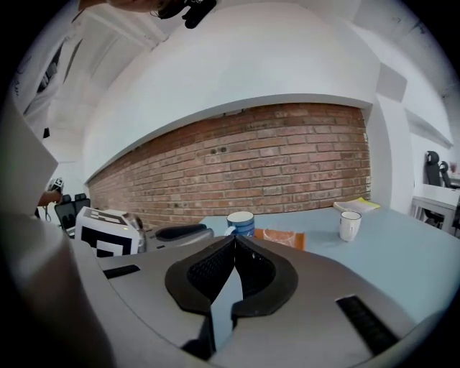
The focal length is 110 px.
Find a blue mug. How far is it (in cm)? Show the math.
Location: (240, 223)
Edges: (227, 223), (254, 224)
Size in the image = √((254 - 227)² + (224 - 223)²) = 27 px
Actual size ≈ 7.0 cm
Depth = focal length · actual size / size in the image = 110 · 7.0 / 27 = 28.5 cm
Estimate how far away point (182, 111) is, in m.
0.556
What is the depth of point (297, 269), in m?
0.051
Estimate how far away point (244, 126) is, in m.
0.626
